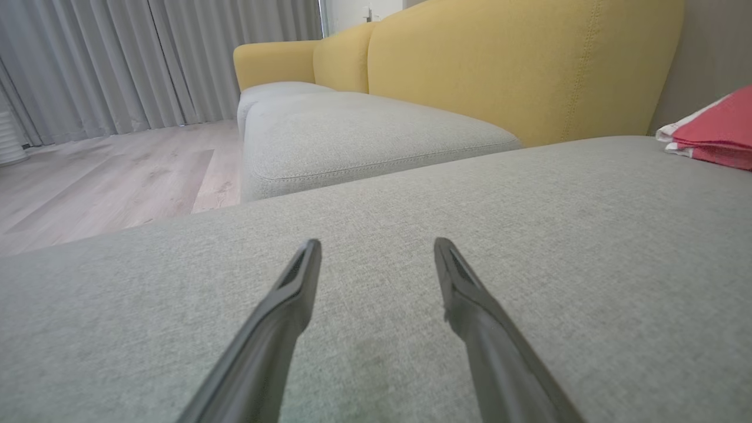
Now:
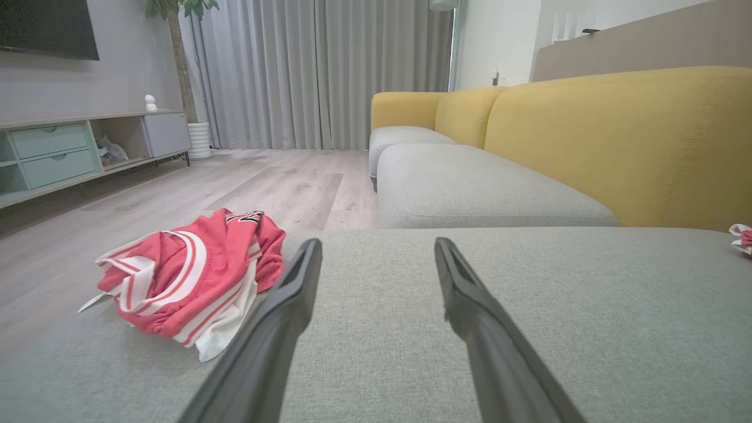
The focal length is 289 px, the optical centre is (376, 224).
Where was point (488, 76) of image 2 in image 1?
[360, 15]
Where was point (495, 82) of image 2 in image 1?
[369, 20]
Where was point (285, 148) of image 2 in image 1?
[136, 130]
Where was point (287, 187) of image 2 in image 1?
[135, 178]
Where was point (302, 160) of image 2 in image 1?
[160, 141]
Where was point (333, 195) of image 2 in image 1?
[201, 178]
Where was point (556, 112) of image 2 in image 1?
[436, 33]
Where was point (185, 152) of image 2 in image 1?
out of view
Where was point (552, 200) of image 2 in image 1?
[450, 130]
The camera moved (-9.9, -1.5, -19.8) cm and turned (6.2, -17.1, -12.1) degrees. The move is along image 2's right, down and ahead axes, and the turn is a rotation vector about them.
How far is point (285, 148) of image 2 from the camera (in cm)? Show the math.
Match in image 1: (136, 130)
Lens distortion: too large to triangulate
Depth by eye ~ 363.6 cm
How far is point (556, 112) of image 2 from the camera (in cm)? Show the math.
Match in image 1: (436, 33)
Lens distortion: small
Without the rotation = (436, 33) rotated by (-6.2, 17.1, 12.1) degrees = (568, 80)
Parallax in y = 80 - 112 = -32 px
Pixels from centre = 80 - 224 = -144 px
Depth = (focal length * move down - pixels from centre * move ahead) / parallax = (289 * (-1.5) - (-144) * (-19.8)) / (-32) = (-433.5 - 2851.2) / (-32) = -3284.7 / (-32) = 102.6 cm
